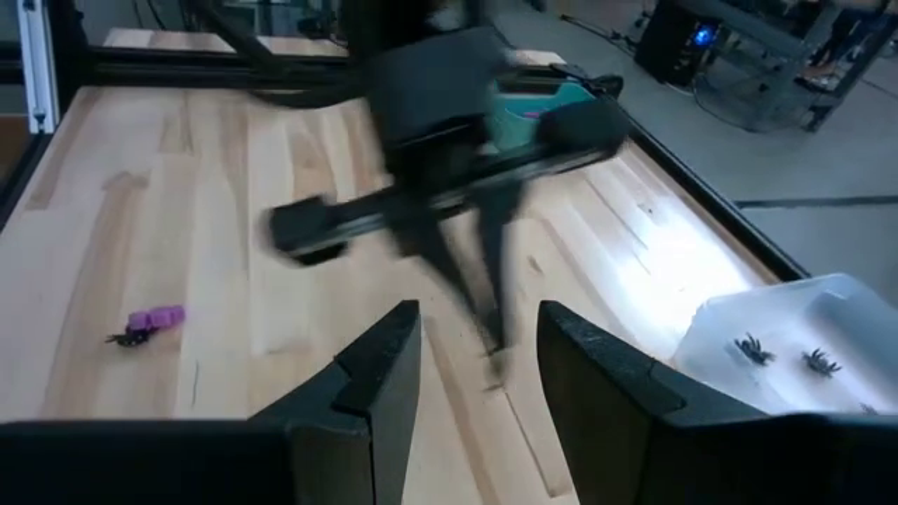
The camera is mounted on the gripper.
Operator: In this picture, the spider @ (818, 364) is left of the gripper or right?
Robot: right
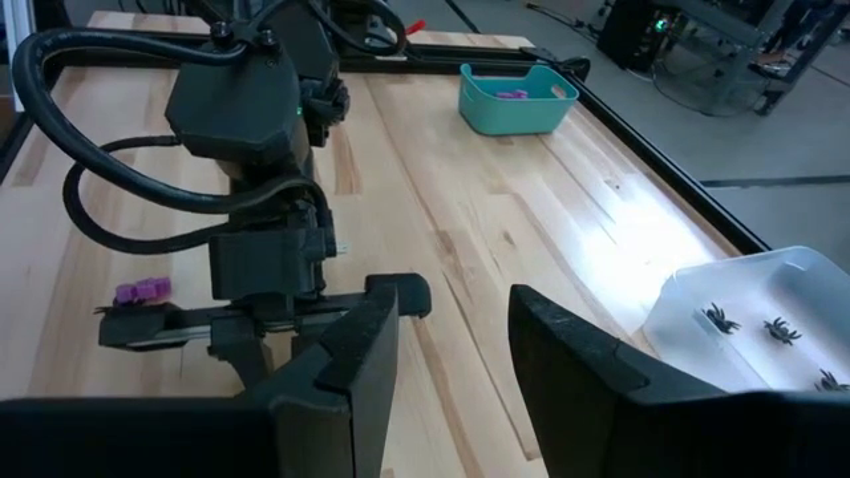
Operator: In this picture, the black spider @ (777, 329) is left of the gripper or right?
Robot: right
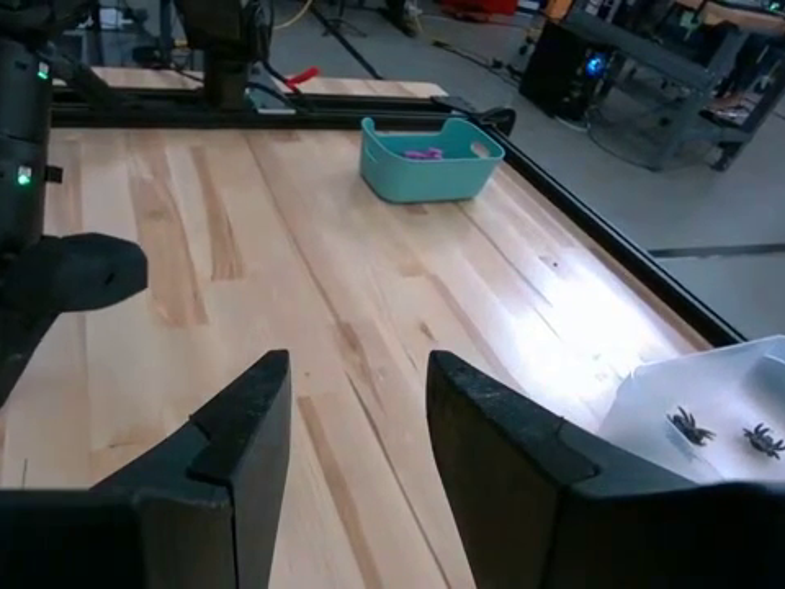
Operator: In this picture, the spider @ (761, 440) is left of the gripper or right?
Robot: right
